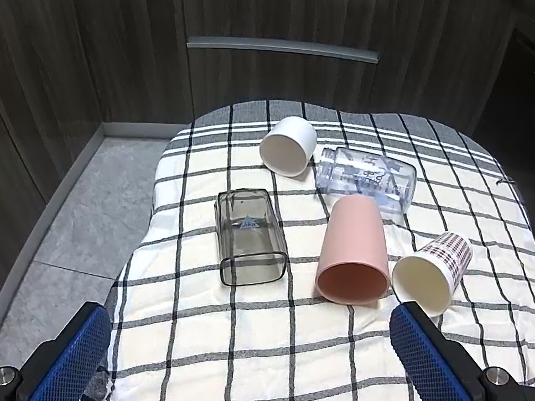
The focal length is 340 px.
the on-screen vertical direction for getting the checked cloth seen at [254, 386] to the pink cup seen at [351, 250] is up
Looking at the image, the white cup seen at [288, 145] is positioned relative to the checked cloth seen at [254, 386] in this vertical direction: up.
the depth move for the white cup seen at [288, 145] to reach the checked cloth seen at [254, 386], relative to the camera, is closer
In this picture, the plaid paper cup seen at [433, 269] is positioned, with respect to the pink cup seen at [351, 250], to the right.
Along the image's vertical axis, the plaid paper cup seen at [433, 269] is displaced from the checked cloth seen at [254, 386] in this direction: up.
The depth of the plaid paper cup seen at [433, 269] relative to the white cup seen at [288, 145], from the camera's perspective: closer.
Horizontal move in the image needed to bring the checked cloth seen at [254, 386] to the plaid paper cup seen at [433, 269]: right.
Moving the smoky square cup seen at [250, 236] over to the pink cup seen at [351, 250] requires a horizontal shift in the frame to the right.
